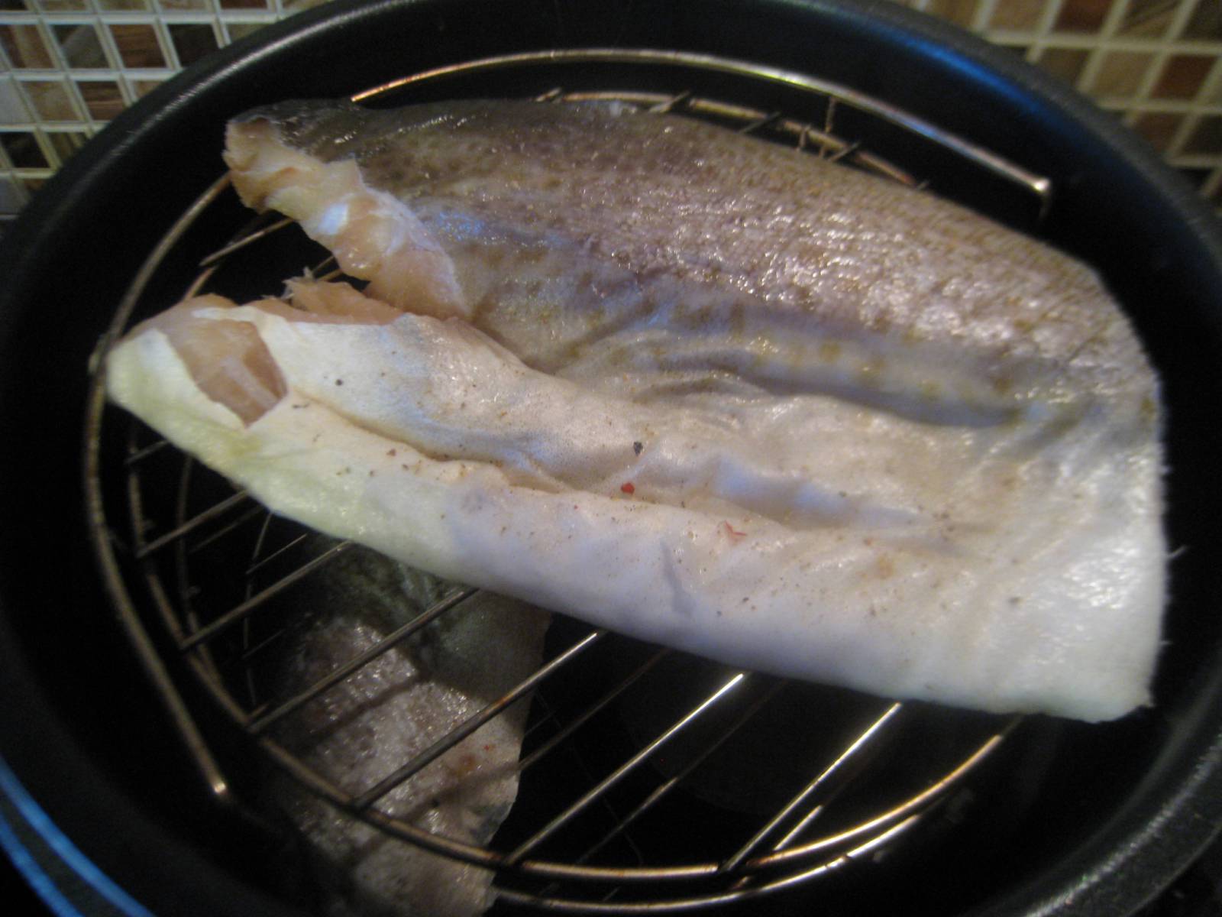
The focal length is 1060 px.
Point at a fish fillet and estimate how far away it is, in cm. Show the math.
Pixel: (694, 395)
Edges: (137, 329), (1156, 527)
Span in the image = √((1156 − 137)² + (527 − 329)²) = 1038 px
Physical span ≈ 21.5 cm
Depth = focal length × physical span / span in the image = 1060 × 21.5 / 1038 = 22.0 cm
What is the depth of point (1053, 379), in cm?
21.1
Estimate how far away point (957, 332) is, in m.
0.21
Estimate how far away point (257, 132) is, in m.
0.25
